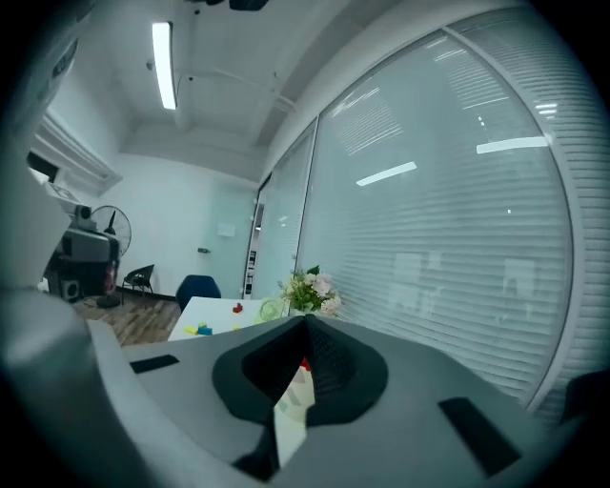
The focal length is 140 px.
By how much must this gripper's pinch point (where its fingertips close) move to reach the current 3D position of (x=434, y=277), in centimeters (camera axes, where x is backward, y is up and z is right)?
(-18.5, -3.5, 33.7)

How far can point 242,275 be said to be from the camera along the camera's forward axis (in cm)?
257.6

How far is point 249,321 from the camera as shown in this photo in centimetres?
69.6

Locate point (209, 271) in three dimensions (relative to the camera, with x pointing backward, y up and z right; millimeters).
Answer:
(-2291, -501, -1736)

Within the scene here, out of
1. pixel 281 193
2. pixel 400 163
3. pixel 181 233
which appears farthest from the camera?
pixel 181 233

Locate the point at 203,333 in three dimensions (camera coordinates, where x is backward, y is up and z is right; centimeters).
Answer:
(-47.9, -38.4, -43.6)

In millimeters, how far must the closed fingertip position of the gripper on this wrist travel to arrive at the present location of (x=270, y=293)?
1235

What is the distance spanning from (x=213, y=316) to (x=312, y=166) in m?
1.138

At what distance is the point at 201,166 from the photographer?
2.178 m

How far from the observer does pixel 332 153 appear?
0.770m

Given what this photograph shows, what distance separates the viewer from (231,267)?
8.137ft

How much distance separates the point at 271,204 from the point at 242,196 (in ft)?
4.122

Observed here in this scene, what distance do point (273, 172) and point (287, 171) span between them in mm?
655

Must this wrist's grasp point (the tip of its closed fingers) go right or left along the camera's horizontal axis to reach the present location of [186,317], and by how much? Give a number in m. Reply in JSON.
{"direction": "left", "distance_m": 0.592}

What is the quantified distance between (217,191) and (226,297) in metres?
2.008

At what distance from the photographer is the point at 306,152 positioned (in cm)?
109.1

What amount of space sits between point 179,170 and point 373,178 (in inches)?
125.42

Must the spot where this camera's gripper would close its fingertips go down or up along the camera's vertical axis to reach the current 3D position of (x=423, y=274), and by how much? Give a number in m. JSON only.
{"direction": "down", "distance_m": 0.029}

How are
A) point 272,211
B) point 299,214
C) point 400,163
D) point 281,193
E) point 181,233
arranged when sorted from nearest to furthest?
point 400,163, point 299,214, point 281,193, point 272,211, point 181,233

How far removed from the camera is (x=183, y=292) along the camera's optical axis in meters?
1.139

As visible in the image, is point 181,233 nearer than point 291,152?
No

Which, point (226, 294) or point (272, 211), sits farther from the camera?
point (226, 294)

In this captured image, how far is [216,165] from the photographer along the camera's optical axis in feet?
7.594

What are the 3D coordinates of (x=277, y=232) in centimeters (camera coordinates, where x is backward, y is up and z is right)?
(-129.7, 10.3, -25.3)

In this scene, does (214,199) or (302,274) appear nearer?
(302,274)

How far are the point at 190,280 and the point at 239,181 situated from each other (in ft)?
6.802

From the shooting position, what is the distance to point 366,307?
454mm
